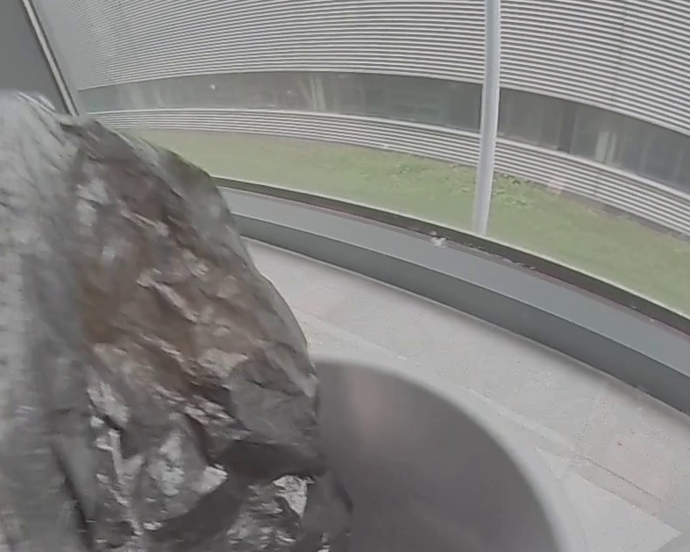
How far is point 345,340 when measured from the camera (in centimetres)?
58.3

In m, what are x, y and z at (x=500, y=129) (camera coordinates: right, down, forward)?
(0.181, -0.171, 0.545)

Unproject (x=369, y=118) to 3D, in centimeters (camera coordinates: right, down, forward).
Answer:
(3.7, -20.9, 63.3)

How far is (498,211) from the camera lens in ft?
1.970

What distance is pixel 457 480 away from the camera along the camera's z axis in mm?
193

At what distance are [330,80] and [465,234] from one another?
0.880 feet

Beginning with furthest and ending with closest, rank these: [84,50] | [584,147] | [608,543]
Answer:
[84,50] > [584,147] > [608,543]

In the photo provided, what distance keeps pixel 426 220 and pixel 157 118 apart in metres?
0.555

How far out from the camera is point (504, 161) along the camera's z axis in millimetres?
563

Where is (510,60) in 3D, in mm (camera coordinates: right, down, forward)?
(183, -234, 497)

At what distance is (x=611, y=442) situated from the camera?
1.439 feet

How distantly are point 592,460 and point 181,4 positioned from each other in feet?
2.667

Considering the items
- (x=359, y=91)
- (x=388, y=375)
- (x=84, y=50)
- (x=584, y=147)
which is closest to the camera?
(x=388, y=375)

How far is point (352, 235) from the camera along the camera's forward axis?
672mm

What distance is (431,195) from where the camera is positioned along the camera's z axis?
25.33 inches

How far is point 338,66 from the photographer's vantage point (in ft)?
2.012

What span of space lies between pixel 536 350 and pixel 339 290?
26.3cm

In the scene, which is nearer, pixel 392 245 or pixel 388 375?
pixel 388 375

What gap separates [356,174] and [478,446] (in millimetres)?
555

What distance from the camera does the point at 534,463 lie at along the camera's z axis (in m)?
0.167

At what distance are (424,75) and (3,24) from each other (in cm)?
88.7

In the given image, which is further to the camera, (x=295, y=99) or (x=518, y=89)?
(x=295, y=99)

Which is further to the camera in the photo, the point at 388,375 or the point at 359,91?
the point at 359,91
